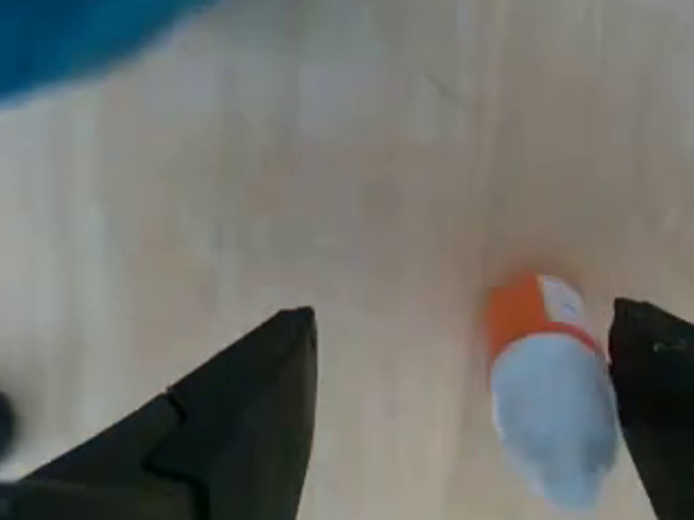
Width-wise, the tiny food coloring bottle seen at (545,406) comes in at 0.7 inches.
